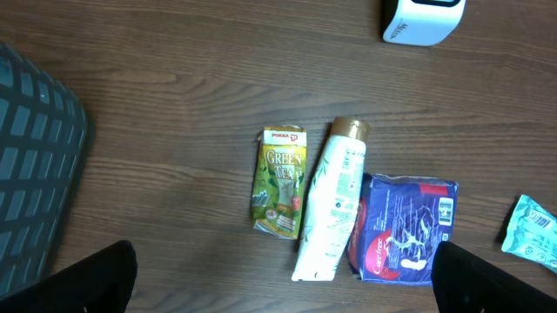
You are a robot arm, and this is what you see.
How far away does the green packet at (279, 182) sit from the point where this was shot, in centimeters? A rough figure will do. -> 34 centimeters
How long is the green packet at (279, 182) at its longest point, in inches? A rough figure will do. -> 5 inches
